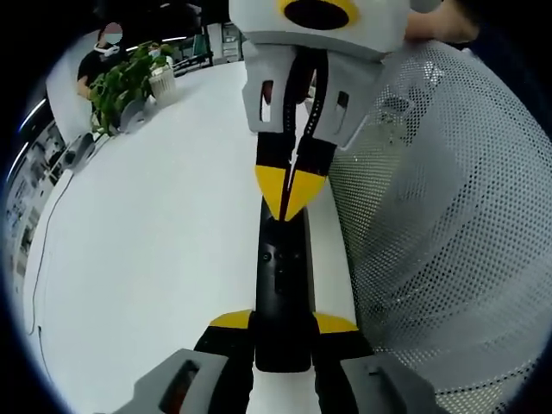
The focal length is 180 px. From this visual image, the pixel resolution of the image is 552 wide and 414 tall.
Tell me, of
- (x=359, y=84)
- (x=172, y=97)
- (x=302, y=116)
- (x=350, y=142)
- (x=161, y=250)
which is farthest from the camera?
(x=172, y=97)

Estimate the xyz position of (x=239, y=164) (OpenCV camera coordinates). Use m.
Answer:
(-0.058, -0.072, 0.216)

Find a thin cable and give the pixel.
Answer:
(45, 235)

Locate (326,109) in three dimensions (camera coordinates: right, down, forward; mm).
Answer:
(23, -63, 87)

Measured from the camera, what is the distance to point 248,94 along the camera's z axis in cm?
8.7

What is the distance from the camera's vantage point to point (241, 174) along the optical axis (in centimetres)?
20.5

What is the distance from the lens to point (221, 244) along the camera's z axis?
0.514ft

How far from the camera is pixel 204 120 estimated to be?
298 mm

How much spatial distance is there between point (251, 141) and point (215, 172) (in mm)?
77

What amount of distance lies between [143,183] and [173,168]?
5.5 cm

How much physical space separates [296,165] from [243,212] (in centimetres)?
8.5

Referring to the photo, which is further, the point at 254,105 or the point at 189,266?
the point at 189,266

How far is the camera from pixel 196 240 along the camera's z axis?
0.519ft

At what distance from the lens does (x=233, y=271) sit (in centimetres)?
14.4

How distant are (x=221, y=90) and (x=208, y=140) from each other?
32.9cm

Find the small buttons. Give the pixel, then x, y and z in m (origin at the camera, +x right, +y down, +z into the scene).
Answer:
(279, 256), at (-0.004, 0.026, 0.132)

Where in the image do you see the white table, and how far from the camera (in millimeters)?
(155, 224), 167 millimeters

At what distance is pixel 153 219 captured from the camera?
0.171 metres

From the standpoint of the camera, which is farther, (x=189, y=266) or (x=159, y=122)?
(x=159, y=122)

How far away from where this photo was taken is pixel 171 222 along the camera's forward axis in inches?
6.66
